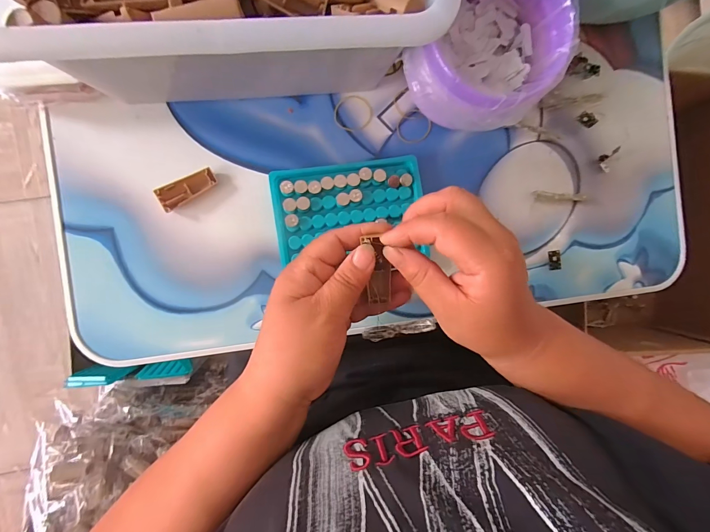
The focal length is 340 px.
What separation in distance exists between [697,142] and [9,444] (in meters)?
1.45

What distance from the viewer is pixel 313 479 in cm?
18.6

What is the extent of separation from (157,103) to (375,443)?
31.9 cm

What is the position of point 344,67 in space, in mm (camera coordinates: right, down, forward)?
(-9, -166, 281)

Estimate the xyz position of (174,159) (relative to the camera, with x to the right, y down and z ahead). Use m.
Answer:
(-0.156, -0.092, 0.290)

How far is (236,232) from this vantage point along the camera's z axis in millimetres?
298

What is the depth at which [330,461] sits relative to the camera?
0.636ft

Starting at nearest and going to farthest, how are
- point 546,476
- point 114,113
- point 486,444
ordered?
point 546,476 < point 486,444 < point 114,113

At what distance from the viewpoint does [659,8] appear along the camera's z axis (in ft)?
1.06

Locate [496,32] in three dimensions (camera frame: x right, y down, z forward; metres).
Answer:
(0.114, -0.187, 0.269)

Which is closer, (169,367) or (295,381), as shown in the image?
(295,381)

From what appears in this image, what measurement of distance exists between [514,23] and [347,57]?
0.14 metres

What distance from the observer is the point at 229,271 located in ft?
0.98

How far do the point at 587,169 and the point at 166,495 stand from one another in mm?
438

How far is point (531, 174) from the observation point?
0.33m

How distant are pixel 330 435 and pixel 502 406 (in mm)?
111

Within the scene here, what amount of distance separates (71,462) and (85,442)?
3.4 cm

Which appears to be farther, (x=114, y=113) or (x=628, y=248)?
(x=628, y=248)

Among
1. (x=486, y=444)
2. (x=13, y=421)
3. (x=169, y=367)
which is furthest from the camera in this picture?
(x=13, y=421)

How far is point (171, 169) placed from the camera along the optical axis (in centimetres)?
28.9

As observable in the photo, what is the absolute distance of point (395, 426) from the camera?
0.688 ft

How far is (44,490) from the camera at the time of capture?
504 millimetres

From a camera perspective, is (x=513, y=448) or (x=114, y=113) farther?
(x=114, y=113)
